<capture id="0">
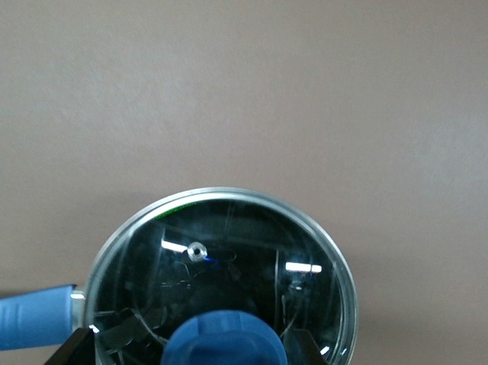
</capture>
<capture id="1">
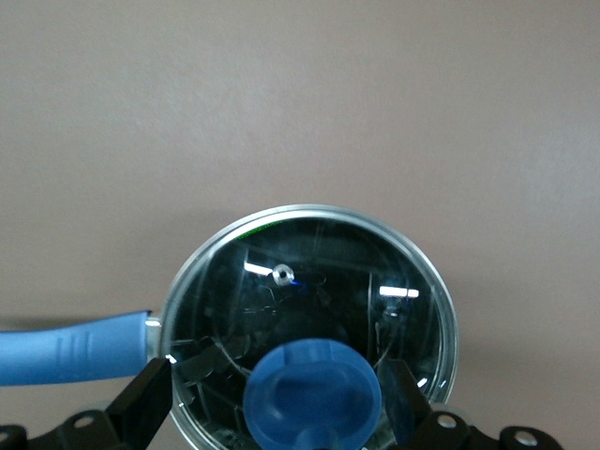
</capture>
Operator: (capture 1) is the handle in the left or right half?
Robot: Left.
